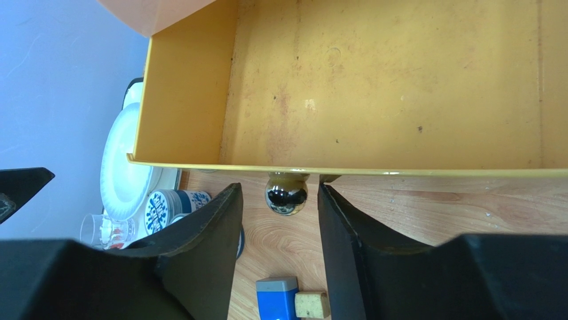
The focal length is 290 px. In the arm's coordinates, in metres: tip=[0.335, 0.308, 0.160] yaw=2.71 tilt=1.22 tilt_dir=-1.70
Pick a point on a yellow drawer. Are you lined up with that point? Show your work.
Yellow drawer: at (332, 87)
Going straight down, the gripper lands at: (279, 191)
Gap right in the picture ≈ 0.013 m
Gap up in the picture ≈ 0.069 m
Picture right, in the arm's axes = (cos(yaw), sin(yaw)) = (cos(2.71), sin(2.71)) = (-0.908, 0.418)
Picture up, in the arm's axes = (-sin(yaw), cos(yaw)) = (-0.418, -0.908)
Move = gap right · picture right + gap up · picture up = 0.013 · (-0.908, 0.418) + 0.069 · (-0.418, -0.908) = (-0.041, -0.057) m
New position = tip + move = (0.335, 0.308) + (-0.041, -0.057) = (0.294, 0.251) m
Distance to move = √((-0.041)² + (-0.057)²) = 0.070 m
Lined up (within 0.02 m)? 0.070 ≥ 0.02, so no
